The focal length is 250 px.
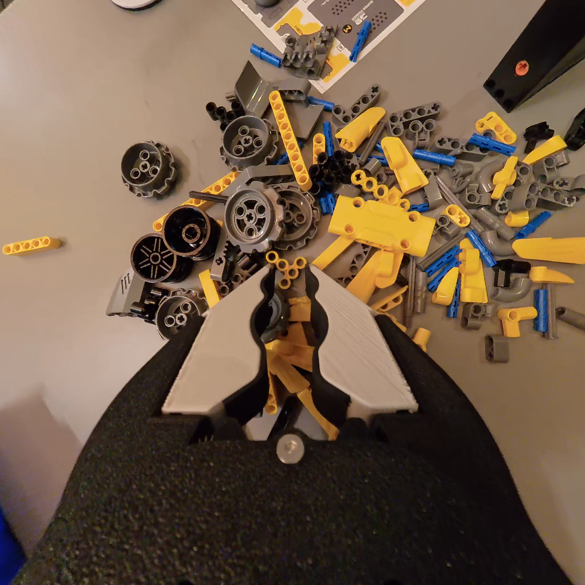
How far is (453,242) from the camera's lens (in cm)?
14.5

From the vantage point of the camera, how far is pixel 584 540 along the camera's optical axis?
0.133 m

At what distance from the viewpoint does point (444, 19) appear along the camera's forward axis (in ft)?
0.516

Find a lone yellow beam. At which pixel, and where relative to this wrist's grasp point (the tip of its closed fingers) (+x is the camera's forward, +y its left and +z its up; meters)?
(31, 245), offset (0.025, 0.189, 0.020)

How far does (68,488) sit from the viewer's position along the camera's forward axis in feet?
0.161

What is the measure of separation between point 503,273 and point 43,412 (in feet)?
1.048

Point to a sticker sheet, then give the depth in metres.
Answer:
(332, 19), 0.167 metres

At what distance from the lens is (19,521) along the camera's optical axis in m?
0.176

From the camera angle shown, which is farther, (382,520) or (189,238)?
(189,238)

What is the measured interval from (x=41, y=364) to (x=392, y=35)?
336mm

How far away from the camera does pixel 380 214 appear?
14.1cm

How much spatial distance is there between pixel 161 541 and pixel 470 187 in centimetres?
19.3

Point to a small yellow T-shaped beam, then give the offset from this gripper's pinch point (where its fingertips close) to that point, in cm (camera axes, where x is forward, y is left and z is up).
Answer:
(286, 273), offset (0.1, 0.4, -0.2)

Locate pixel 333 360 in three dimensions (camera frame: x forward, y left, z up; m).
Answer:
(0.077, -0.013, -0.021)

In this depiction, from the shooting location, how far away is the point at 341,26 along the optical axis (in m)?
0.166

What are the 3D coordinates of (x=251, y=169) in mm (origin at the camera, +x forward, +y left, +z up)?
(150, 25, 75)

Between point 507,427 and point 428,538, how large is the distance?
0.482 ft

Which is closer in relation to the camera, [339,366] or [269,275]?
[339,366]

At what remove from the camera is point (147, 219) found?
0.177 metres

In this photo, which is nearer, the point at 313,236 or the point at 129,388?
the point at 129,388
